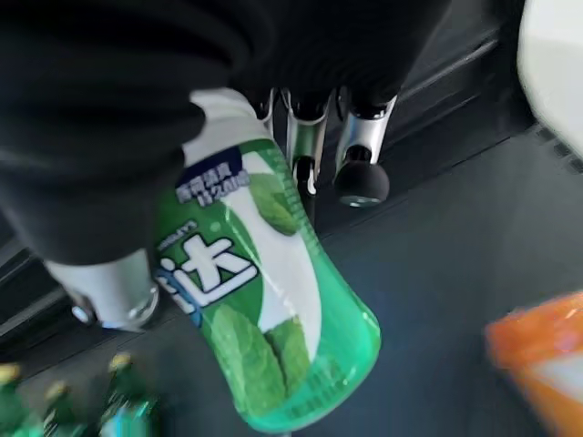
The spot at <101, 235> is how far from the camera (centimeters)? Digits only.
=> 6.2
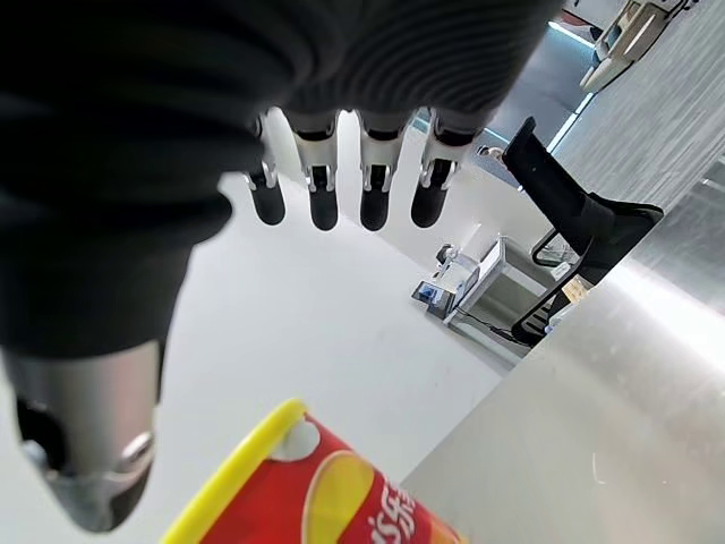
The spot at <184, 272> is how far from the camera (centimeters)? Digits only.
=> 6.3
